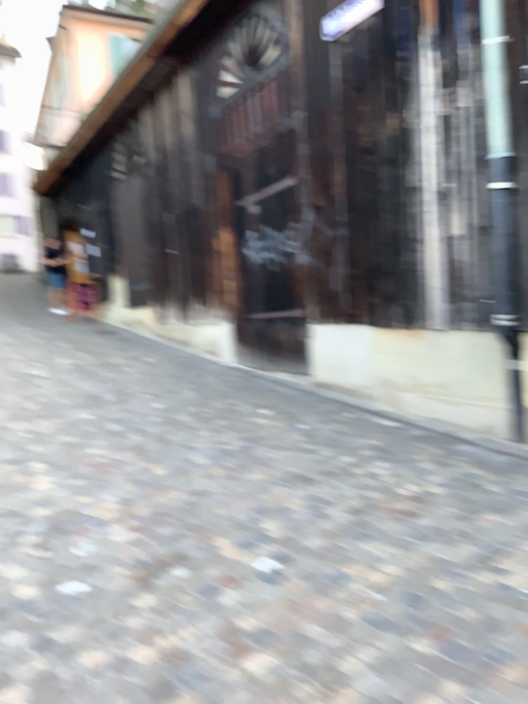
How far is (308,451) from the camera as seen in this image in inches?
169

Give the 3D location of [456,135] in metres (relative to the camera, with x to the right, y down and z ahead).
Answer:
(1.43, -1.55, 4.38)

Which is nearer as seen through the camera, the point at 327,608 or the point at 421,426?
the point at 327,608

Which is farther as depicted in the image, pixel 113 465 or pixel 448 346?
pixel 448 346

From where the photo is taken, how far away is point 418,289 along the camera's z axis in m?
4.82

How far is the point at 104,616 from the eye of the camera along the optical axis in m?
2.35

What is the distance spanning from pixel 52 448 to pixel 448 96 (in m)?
3.95

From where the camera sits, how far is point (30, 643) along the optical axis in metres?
2.18

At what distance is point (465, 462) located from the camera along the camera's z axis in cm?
390

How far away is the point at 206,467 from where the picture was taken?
13.1ft

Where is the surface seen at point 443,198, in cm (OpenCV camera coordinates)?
(138, -112, 454)

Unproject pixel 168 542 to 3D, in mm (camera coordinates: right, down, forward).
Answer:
(-476, 989, 2967)

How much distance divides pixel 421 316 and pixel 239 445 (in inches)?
70.9

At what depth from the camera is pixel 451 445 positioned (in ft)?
14.0

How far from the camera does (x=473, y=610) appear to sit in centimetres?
229

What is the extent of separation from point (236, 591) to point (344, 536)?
2.25 ft

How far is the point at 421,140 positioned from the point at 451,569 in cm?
337

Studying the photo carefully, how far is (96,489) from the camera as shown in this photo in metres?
3.66

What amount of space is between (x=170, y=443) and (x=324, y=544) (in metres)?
1.99

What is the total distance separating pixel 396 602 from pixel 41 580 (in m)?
1.53

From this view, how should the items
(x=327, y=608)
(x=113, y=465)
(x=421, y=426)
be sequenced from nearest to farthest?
(x=327, y=608) → (x=113, y=465) → (x=421, y=426)

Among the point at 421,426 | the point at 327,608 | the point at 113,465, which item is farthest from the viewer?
the point at 421,426
